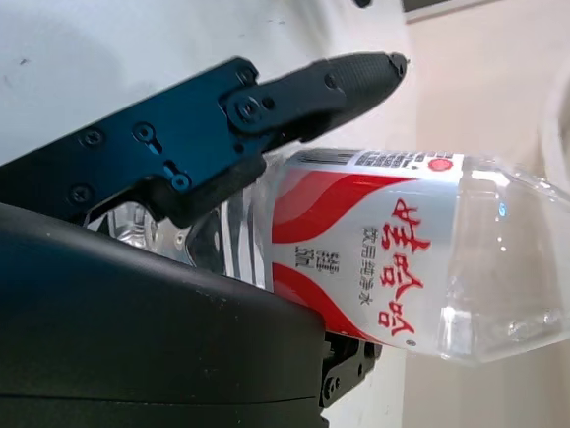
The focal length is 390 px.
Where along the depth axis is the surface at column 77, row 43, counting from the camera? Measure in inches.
5.9
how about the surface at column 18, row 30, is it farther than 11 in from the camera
nope
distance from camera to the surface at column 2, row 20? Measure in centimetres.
12.8
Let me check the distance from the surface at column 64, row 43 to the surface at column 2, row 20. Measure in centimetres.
2.0
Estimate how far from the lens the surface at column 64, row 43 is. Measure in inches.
5.7
